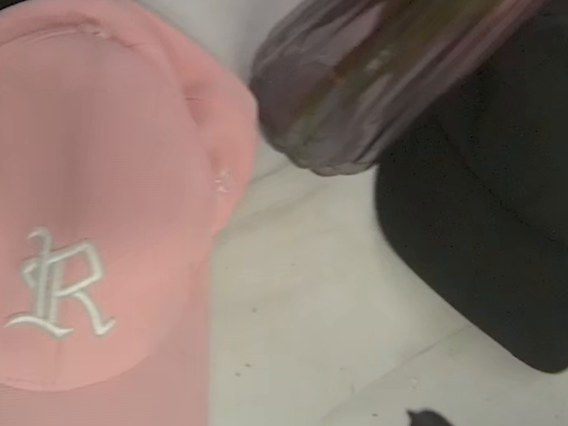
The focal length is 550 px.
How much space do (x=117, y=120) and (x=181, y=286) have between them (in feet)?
0.26

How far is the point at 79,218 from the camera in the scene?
213mm

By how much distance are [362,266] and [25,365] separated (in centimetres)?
21.5

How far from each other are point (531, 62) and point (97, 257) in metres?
0.30

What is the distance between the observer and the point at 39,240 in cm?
20.8

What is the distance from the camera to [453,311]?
38.9cm

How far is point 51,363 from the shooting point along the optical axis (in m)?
0.22

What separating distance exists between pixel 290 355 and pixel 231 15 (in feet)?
0.69

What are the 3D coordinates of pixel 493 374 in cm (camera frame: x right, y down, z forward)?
(12.3, 9.0, 38.9)

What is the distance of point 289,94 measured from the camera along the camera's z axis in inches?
13.04

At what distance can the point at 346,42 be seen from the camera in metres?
0.29

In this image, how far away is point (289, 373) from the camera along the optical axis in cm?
32.5

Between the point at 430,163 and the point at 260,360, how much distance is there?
17.4 cm

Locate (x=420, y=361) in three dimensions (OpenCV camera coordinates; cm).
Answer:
(7.6, 8.0, 36.6)

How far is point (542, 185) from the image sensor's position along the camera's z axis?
390mm

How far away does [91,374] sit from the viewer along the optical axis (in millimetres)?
230

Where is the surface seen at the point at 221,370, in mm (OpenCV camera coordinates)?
(-37, 77, 307)
